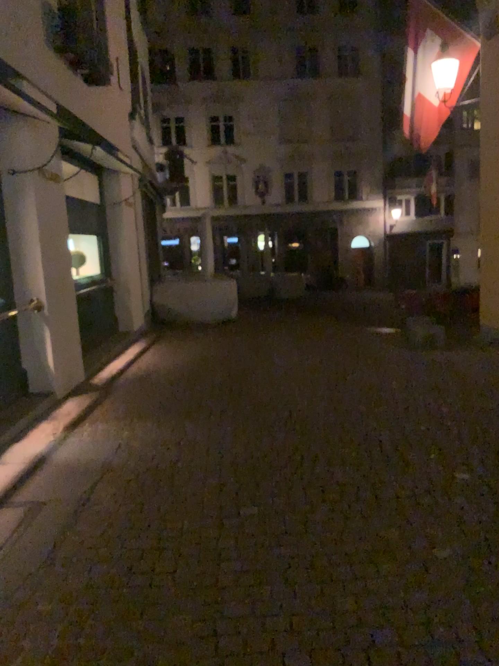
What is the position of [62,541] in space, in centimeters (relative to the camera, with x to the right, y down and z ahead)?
(-95, 110, 284)

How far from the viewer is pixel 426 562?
103 inches

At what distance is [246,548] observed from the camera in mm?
2785

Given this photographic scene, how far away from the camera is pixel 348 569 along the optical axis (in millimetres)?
2566

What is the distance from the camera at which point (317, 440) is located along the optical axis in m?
4.28

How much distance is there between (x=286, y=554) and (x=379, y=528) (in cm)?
54

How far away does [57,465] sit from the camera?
12.6ft

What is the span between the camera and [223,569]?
2.61 metres

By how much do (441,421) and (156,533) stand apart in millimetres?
2646

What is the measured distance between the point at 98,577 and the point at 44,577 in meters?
0.25

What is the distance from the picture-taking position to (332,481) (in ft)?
11.6

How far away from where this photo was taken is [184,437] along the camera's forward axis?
14.6ft

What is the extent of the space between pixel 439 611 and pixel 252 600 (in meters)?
0.77

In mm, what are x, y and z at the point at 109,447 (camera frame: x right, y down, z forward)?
(-1046, 914, 4195)

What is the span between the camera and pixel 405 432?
14.3 ft

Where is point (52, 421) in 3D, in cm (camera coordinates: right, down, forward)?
(-170, 83, 482)
